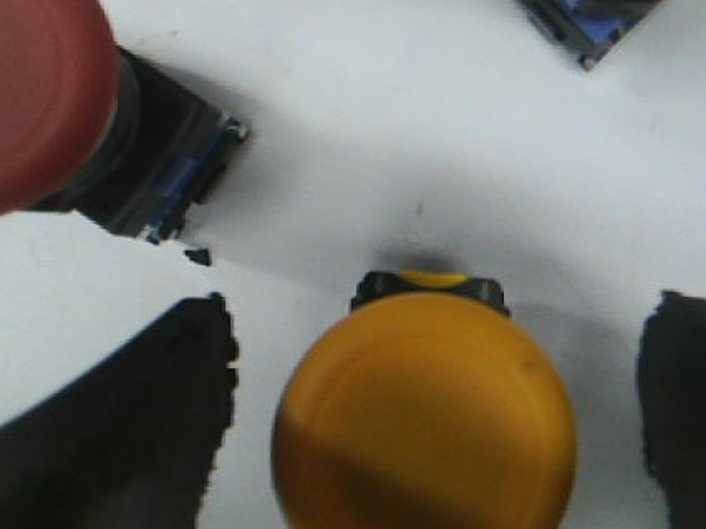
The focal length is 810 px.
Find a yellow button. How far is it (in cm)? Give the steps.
Location: (425, 448)
Endpoints: (274, 445), (574, 445)
Size in pixels = 574 - 274 = 300 px
Physical size ≈ 3.8 cm
Depth = focal length · physical size / size in pixels = 810 · 3.8 / 300 = 10.3 cm
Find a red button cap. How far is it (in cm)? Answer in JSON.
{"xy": [12, 52], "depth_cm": 10.6}
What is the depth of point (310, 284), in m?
0.178
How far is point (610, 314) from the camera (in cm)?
17.8
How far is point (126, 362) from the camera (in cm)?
9.2
